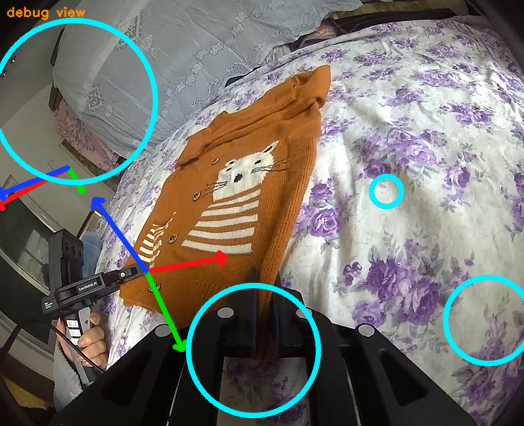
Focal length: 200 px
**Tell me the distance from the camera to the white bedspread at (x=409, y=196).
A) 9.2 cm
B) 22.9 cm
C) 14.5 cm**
A)

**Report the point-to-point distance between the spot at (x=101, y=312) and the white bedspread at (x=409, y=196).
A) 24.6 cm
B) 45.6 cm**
B)

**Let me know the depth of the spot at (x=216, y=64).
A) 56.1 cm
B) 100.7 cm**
A)

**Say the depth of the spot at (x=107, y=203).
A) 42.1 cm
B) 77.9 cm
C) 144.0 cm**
C)

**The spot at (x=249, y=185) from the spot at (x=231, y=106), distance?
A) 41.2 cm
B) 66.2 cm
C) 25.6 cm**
A)

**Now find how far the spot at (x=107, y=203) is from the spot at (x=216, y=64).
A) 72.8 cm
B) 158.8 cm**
B)

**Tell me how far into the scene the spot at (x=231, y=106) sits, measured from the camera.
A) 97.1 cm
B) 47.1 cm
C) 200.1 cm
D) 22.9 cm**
B)

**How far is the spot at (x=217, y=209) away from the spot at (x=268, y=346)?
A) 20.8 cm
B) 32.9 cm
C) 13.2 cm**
C)

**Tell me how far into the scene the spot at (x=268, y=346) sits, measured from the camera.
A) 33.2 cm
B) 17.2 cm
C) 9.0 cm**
C)

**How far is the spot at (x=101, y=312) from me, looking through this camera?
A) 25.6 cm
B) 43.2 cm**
A)

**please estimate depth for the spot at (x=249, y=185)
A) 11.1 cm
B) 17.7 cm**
B)

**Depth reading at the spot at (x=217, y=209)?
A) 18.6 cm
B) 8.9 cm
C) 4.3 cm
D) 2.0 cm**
A)

